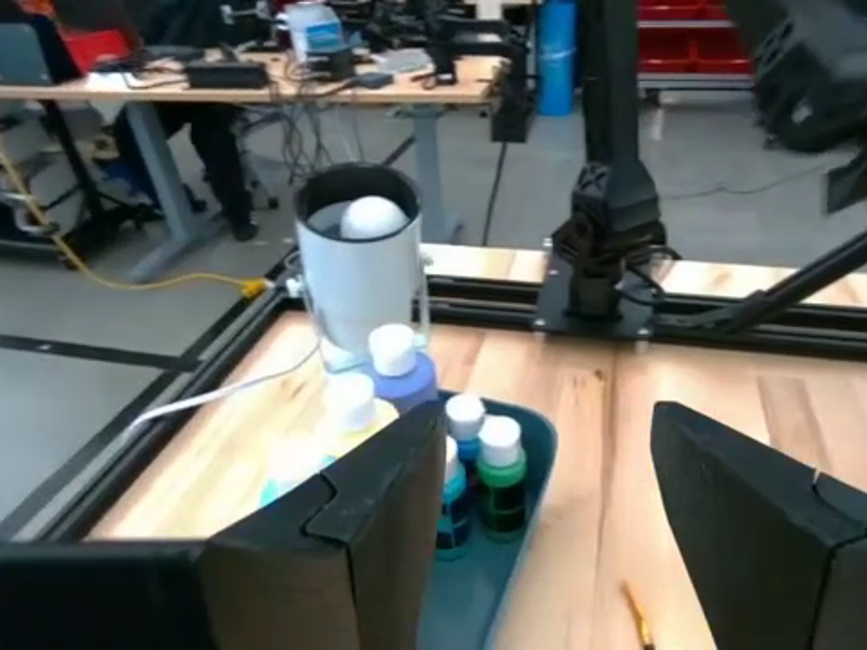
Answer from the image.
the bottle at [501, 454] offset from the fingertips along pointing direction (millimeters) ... 240
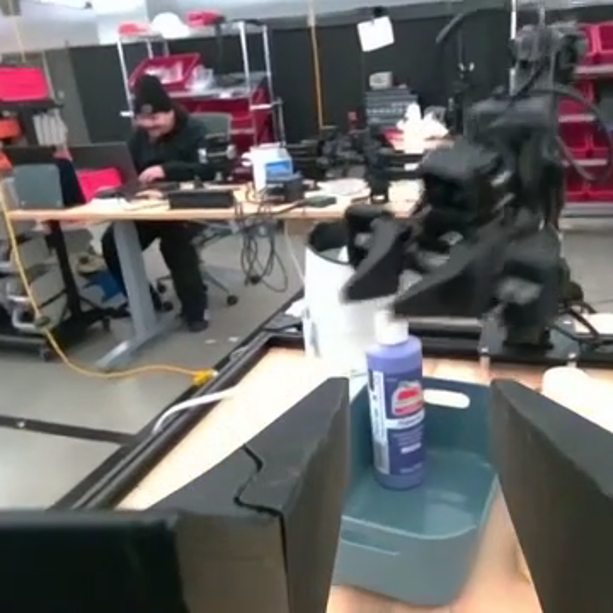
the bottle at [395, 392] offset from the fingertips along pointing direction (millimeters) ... 324
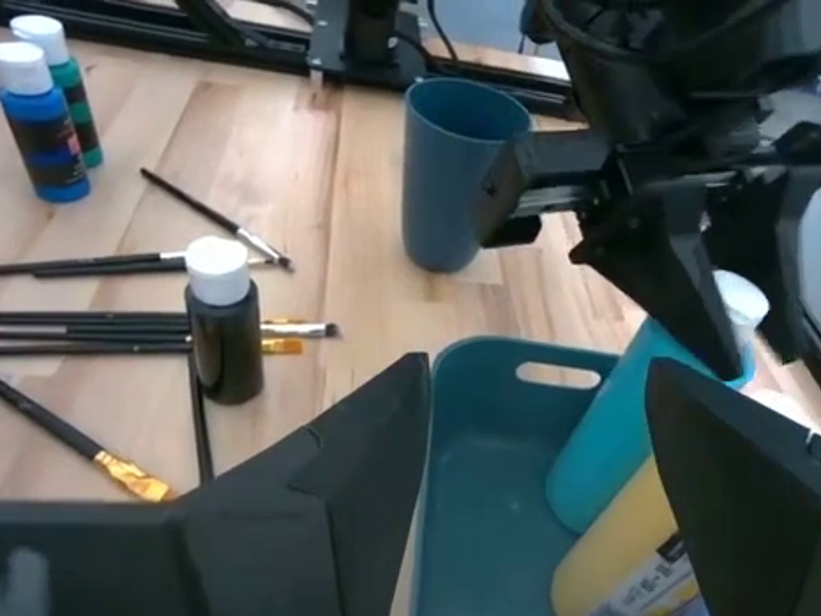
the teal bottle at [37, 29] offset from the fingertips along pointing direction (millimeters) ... 310
